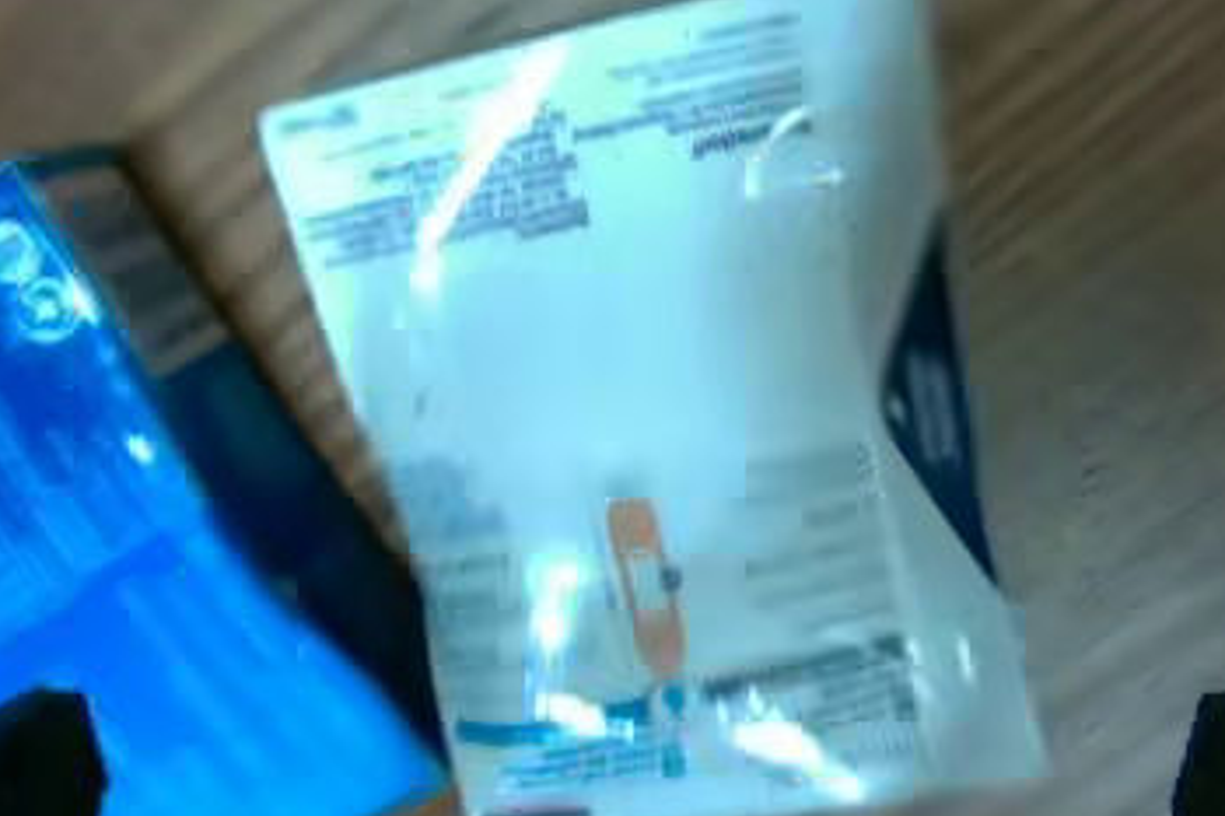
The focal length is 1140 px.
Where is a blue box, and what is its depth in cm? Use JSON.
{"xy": [8, 520], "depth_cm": 16.7}
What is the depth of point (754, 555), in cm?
14.7
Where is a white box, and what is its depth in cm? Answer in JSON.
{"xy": [670, 379], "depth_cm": 14.1}
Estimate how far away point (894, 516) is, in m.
0.145
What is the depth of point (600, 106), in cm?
13.3
